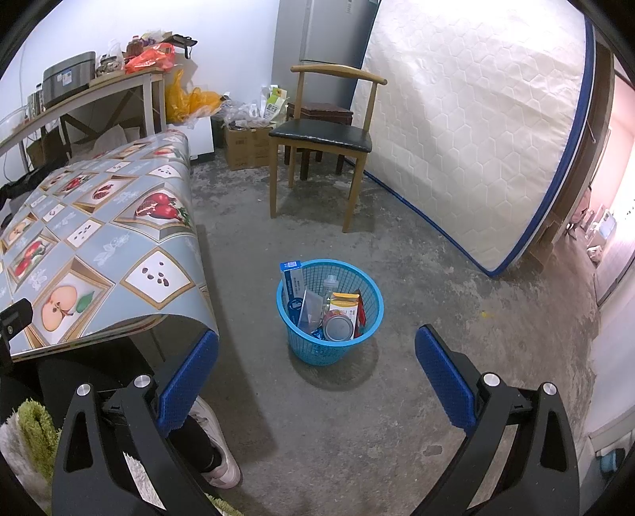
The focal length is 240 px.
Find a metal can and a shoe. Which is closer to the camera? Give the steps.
Metal can: pixel (338, 326), depth: about 49.1 cm
Shoe: pixel (210, 425), depth: about 42.3 cm
Depths: 42.3 < 49.1
Answer: shoe
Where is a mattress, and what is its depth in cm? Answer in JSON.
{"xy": [479, 119], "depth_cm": 82.6}
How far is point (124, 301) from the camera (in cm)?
17.6
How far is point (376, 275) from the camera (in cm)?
93.0
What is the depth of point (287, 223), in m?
1.103
